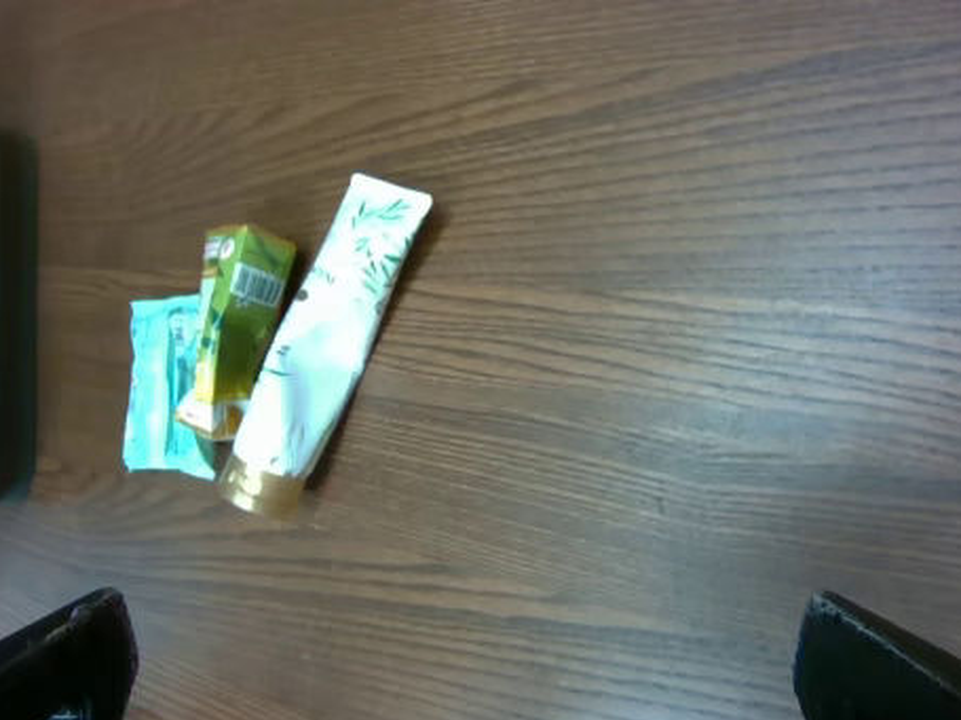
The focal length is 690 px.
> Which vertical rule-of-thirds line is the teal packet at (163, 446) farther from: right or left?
right
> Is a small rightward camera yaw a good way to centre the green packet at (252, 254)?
no
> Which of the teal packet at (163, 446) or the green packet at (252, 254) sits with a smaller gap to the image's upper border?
the green packet
